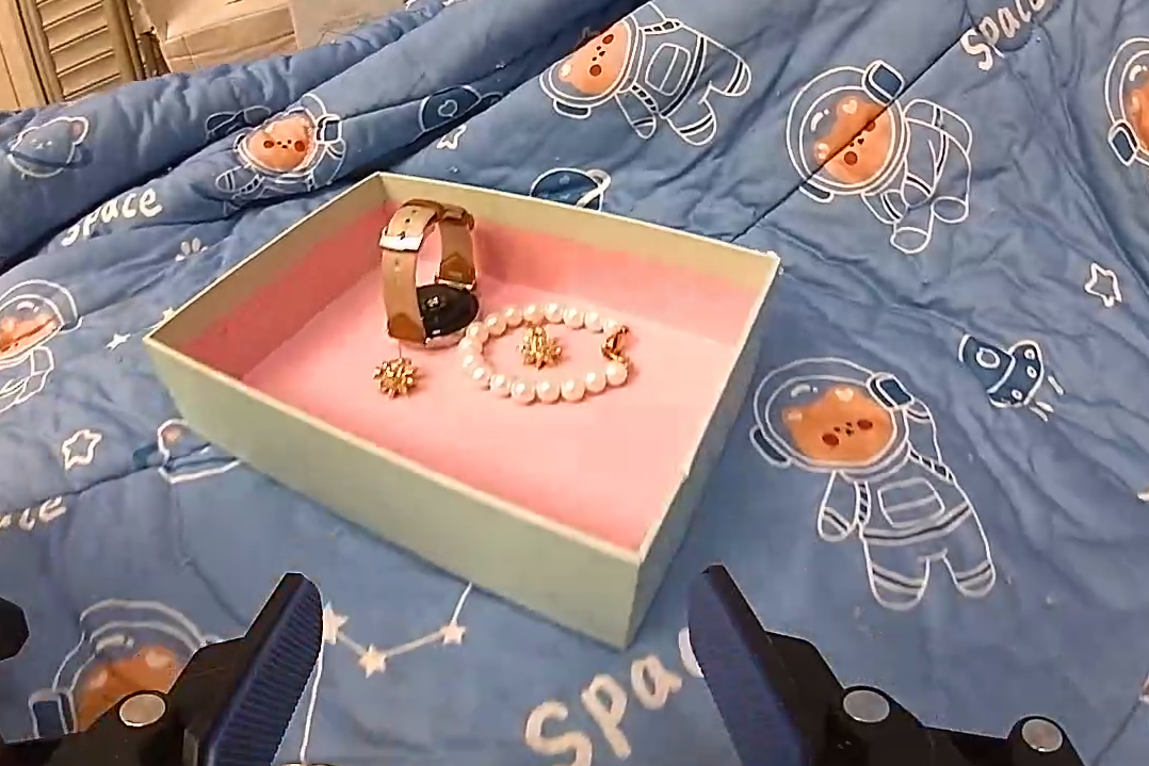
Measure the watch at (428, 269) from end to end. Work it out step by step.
Real size ≈ 6.1 cm
Edge pixels: (425, 201), (432, 345)
Size in the image = sqrt((432 - 425)^2 + (345 - 201)^2) = 144 px
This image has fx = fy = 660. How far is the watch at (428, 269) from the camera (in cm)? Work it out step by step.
Depth = focal length * real size / size in the image = 660 * 6.1 / 144 = 28.0 cm
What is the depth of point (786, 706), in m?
0.07
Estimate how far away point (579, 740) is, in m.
0.16
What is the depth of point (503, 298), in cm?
30.2
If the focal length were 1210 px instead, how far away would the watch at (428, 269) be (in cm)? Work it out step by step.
Depth = focal length * real size / size in the image = 1210 * 6.1 / 144 = 51.3 cm
